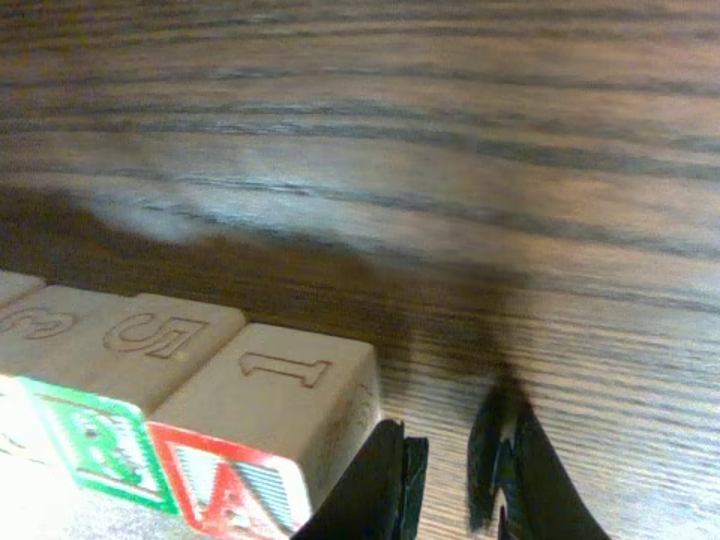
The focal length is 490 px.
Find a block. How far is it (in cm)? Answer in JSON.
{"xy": [260, 429], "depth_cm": 7.9}
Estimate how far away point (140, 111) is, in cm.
9.1
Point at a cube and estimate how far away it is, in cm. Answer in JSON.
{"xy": [104, 381], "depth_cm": 8.7}
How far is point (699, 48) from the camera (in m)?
0.06
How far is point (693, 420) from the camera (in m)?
0.08
